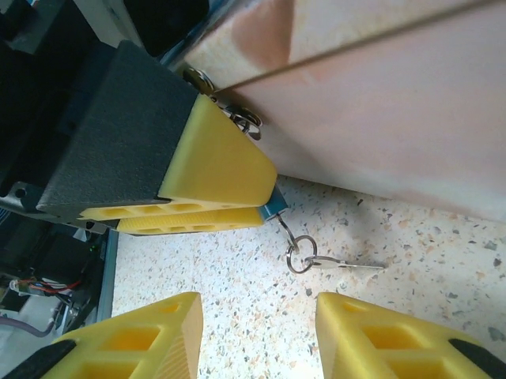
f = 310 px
If the padlock seen at (274, 208) drifted to the right in the image and the silvery key seen at (352, 266) didn't move, would the two get closer horizontally?
Options: yes | no
-> yes
From the camera's view, which of right or left makes the statement 'the silvery key seen at (352, 266) lies to the ___ of the padlock seen at (274, 208)' true?
Options: right | left
-> right
